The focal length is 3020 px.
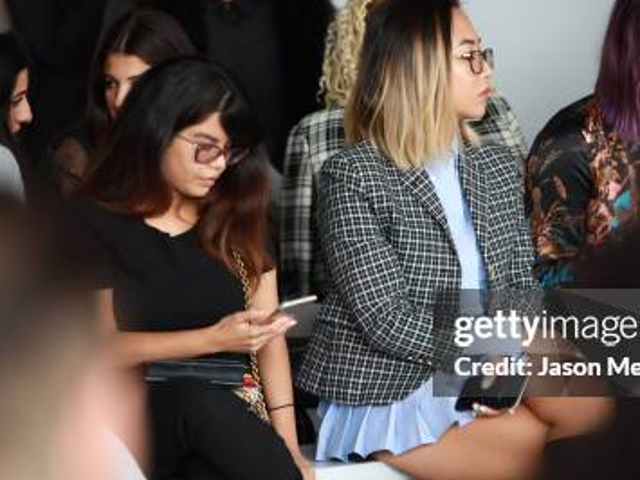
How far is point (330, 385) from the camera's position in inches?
257

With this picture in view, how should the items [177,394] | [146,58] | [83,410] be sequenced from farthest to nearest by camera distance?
[146,58]
[177,394]
[83,410]

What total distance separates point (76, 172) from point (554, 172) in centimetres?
116

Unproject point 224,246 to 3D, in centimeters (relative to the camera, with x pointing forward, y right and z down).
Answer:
(638, -20, 1)

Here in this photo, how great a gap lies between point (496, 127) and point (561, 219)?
813 millimetres

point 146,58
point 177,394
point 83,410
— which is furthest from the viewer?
point 146,58

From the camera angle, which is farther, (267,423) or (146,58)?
(146,58)

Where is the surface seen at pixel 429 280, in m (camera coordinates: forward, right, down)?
(6.51, 0.24, 0.09)

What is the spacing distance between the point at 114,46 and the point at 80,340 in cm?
557

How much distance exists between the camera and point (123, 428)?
6.09 m

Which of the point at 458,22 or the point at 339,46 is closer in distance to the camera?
the point at 458,22

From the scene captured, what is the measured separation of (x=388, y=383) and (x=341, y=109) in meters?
1.51

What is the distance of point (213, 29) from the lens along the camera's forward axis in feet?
28.7

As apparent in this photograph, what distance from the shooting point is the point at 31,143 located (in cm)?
833

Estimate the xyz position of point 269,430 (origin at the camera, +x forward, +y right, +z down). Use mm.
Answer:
(5915, -99, 373)

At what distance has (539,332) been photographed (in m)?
6.81

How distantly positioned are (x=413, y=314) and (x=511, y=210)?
1.51 ft

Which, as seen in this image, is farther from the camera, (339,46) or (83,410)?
(339,46)

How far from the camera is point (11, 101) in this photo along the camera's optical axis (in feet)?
26.3

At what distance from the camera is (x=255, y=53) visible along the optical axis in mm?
8806

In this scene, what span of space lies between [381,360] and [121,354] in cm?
66

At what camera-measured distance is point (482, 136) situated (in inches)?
308

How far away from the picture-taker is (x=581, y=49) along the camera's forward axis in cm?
987
